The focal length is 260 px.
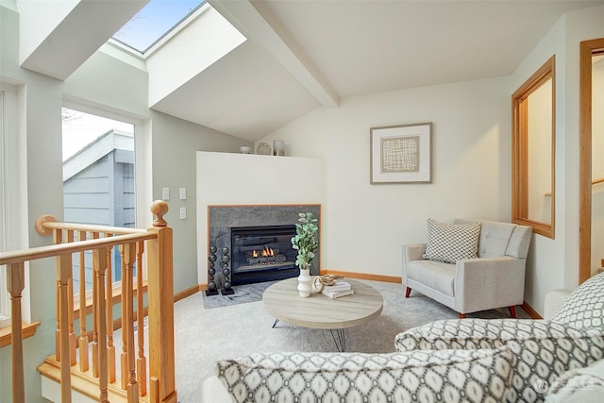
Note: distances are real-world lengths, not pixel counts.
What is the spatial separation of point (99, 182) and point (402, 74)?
324 centimetres

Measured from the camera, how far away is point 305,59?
2.54m

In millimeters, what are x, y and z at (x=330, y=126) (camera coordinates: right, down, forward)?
(411, -1065, 3740)

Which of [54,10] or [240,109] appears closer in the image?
[54,10]

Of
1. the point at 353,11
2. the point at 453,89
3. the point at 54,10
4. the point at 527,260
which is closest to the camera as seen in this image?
the point at 54,10

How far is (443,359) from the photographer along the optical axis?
490 millimetres

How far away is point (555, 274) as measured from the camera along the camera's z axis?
2094 millimetres

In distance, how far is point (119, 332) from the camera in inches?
87.4

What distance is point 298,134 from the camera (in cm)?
393

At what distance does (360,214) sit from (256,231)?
1.43 meters

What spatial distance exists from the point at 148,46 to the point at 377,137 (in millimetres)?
2718

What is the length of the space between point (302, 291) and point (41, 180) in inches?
78.0

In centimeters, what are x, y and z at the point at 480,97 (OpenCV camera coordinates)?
(210, -122, 308)

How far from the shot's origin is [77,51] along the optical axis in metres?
1.72

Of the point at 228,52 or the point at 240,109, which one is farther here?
the point at 240,109

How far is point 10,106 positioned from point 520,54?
4.19m

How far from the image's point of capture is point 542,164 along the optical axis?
269 cm

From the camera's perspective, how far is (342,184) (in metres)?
3.68

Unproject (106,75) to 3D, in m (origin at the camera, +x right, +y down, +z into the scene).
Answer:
(-1.63, -1.05, 2.18)

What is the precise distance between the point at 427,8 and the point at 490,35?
2.52ft

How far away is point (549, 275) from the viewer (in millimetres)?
2178

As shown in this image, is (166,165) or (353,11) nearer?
(353,11)

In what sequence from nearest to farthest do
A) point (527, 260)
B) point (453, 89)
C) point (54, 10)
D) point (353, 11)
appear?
point (54, 10)
point (353, 11)
point (527, 260)
point (453, 89)
